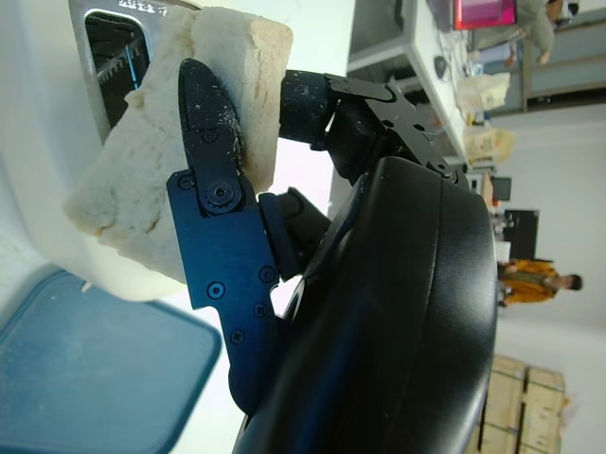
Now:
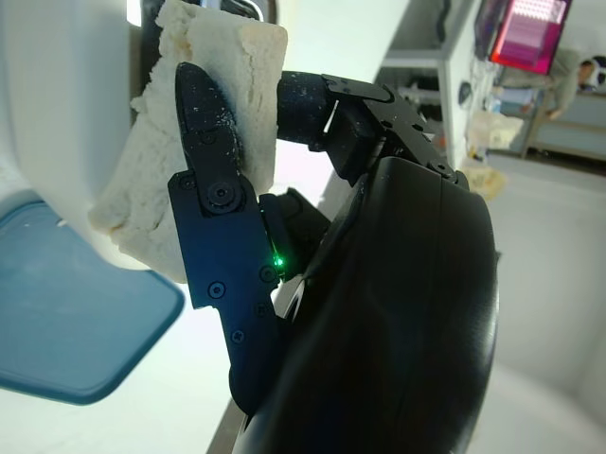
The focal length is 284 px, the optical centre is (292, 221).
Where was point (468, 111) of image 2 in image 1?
[450, 82]
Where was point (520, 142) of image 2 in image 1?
[516, 96]
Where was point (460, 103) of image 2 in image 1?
[440, 77]
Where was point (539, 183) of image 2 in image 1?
[551, 131]
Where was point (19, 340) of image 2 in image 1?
[72, 413]
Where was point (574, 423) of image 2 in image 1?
out of view
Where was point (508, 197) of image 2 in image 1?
[525, 153]
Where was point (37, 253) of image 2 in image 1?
[70, 322]
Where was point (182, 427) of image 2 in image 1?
out of view
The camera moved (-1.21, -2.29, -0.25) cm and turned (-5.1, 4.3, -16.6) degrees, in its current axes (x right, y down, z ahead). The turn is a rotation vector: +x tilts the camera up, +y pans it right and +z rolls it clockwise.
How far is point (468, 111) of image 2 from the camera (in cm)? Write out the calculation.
Match in image 1: (450, 82)
Lens distortion: small
Corrected for the turn = (450, 82) rotated by (5.1, -4.3, 16.6) degrees = (465, 105)
Parallax in y = 105 - 111 = -6 px, too small to triangulate
Depth ~ 129.9 cm
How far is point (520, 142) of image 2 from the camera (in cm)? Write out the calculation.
Match in image 1: (516, 96)
Lens distortion: small
Corrected for the turn = (516, 96) rotated by (5.1, -4.3, 16.6) degrees = (518, 139)
Parallax in y = 139 - 142 = -3 px, too small to triangulate
Depth ~ 424.0 cm
